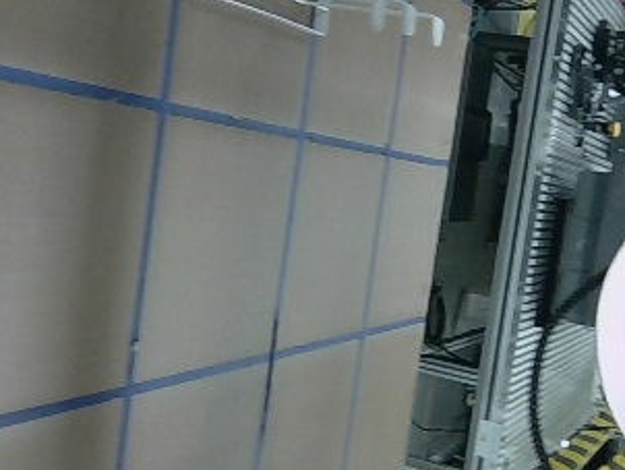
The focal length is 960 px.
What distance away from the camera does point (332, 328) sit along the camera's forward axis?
117.1 centimetres

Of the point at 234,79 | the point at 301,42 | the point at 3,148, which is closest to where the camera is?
the point at 3,148

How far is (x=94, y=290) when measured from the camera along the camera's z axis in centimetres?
77.1

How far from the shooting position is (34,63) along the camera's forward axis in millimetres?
677

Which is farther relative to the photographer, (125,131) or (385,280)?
(385,280)

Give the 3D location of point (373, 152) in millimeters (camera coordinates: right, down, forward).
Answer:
(76, -102, 1189)

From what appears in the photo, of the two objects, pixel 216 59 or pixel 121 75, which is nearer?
pixel 121 75

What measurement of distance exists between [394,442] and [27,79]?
0.92 m

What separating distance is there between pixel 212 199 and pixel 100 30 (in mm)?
212

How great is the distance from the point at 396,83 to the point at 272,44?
31.0 centimetres

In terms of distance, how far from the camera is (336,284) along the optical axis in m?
1.16

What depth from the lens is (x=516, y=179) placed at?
1.98 metres

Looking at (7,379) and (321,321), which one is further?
(321,321)

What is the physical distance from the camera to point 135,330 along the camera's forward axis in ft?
2.71

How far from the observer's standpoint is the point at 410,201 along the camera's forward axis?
133.1 cm

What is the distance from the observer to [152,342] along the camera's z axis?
2.785 feet

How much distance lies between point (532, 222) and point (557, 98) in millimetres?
269

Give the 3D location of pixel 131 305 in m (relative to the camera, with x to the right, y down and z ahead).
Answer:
(-0.149, 0.059, 0.817)

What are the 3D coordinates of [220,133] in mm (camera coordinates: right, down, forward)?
(-82, -92, 888)

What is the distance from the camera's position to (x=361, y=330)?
1253mm

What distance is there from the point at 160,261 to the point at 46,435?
6.79 inches

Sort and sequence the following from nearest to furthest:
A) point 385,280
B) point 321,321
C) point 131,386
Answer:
point 131,386 < point 321,321 < point 385,280

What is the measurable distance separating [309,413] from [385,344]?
0.703 feet
